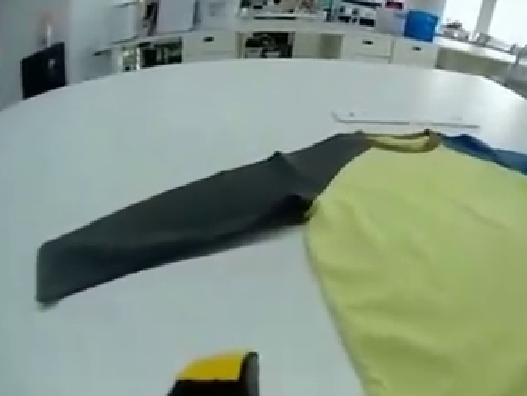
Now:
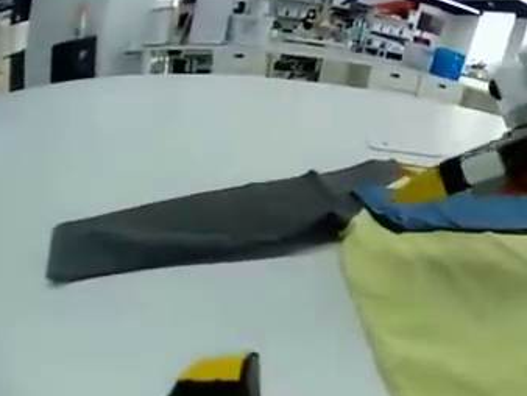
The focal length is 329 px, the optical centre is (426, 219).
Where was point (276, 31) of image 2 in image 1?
[246, 10]
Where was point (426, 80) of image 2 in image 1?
[400, 44]
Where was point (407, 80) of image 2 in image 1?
[380, 45]
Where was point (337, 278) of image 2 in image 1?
[303, 260]
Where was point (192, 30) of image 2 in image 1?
[159, 19]
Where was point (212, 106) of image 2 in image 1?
[181, 97]
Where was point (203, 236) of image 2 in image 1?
[176, 233]
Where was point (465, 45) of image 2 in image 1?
[439, 6]
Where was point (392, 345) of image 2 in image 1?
[358, 323]
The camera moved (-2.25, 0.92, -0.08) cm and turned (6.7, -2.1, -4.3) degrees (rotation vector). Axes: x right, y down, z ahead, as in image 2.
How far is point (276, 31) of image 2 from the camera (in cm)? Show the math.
In image 1: (246, 10)
Lens distortion: too large to triangulate
Depth: about 414.8 cm
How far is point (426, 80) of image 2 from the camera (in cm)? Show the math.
In image 1: (400, 44)
Lens distortion: too large to triangulate
Depth: about 243.3 cm
